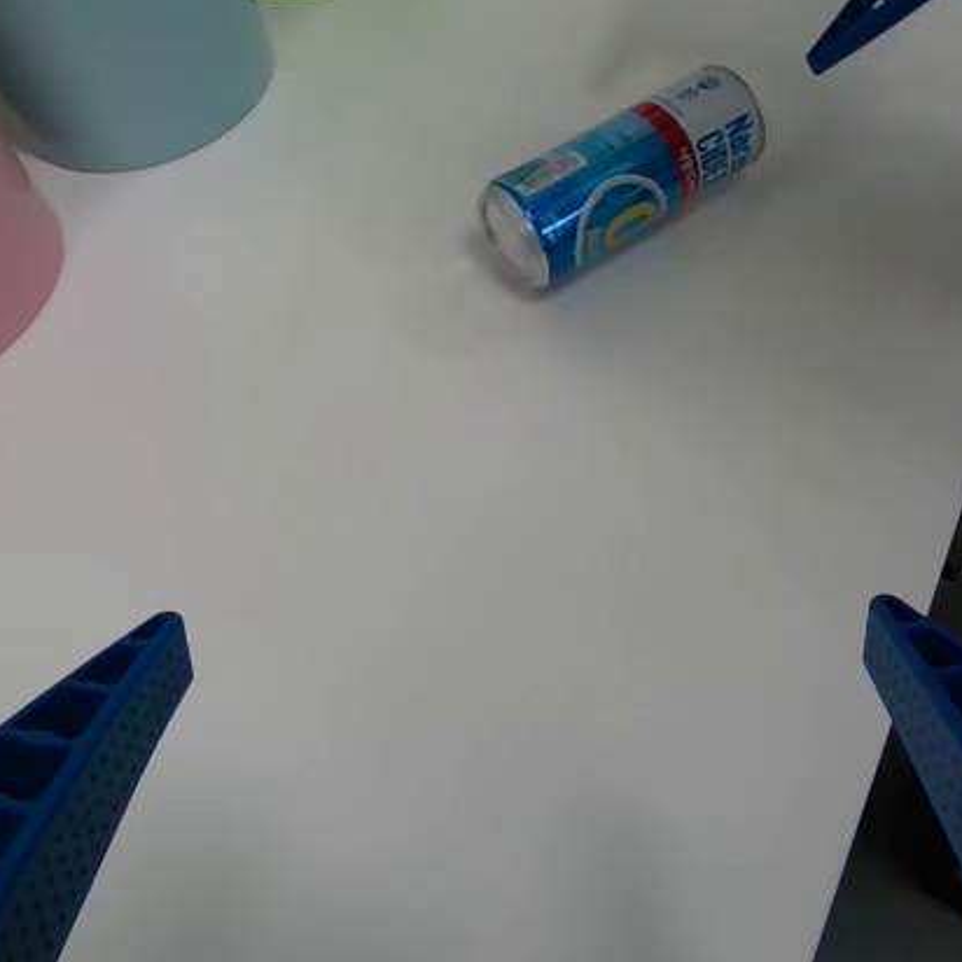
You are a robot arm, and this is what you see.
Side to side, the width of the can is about 1.9 inches.
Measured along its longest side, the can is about 5.4 inches.
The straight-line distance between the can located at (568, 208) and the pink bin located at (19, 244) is 9.8 inches.
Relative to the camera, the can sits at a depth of 15.4 inches.
